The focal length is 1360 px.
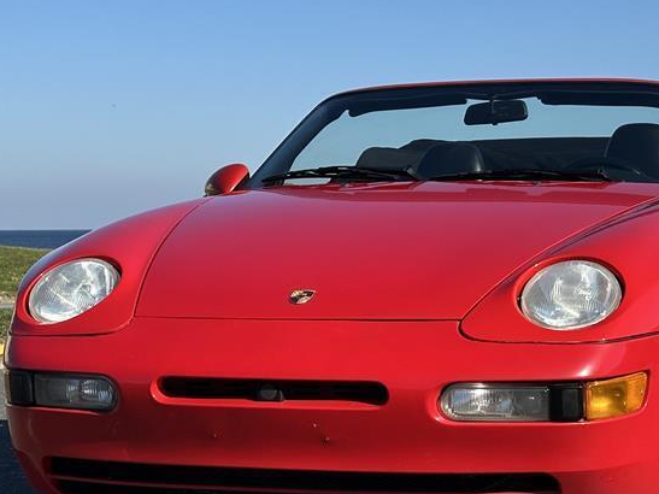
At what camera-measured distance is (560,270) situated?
11.3ft

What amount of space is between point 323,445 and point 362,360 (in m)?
0.22

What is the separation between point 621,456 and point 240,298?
105cm

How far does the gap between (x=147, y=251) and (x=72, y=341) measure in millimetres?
421

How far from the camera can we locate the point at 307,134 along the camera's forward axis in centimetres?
522

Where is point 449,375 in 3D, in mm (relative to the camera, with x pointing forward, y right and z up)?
(3211, 286, -304)

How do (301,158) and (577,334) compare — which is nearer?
(577,334)

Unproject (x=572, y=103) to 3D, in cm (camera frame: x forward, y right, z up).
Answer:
(520, 94, 56)

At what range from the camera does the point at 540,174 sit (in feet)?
14.7

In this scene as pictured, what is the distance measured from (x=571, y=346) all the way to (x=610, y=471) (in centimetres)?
32

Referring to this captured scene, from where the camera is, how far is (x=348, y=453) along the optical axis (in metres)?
3.25

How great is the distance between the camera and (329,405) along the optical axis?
3.24 meters

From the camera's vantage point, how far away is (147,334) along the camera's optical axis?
350cm

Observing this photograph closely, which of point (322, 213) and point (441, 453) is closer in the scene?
point (441, 453)

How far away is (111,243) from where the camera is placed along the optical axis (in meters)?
3.95

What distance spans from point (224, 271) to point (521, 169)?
4.36 feet

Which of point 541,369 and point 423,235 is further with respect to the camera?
point 423,235

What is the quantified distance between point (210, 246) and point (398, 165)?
115cm

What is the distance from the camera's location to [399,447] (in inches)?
127

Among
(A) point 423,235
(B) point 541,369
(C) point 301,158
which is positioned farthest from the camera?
(C) point 301,158

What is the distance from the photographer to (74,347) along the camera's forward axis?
355 cm

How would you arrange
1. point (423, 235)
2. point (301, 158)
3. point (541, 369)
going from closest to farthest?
point (541, 369) → point (423, 235) → point (301, 158)

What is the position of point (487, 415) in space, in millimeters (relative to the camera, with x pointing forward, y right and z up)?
(3198, 373, -397)
